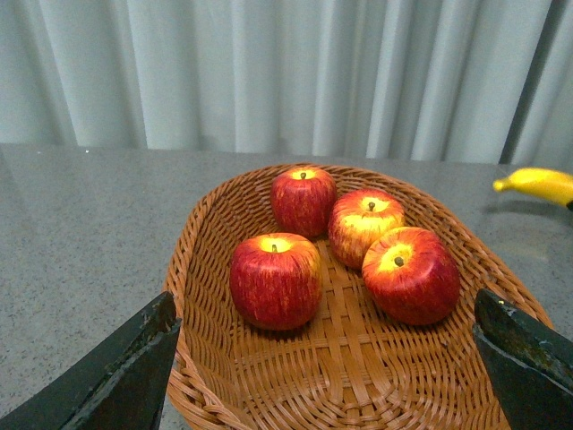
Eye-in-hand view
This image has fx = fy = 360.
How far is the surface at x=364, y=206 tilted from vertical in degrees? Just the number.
78
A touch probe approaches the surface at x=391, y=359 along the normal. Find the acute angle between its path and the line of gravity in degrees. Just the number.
4
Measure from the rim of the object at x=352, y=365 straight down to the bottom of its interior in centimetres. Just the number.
5.6
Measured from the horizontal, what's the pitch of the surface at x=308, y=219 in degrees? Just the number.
87
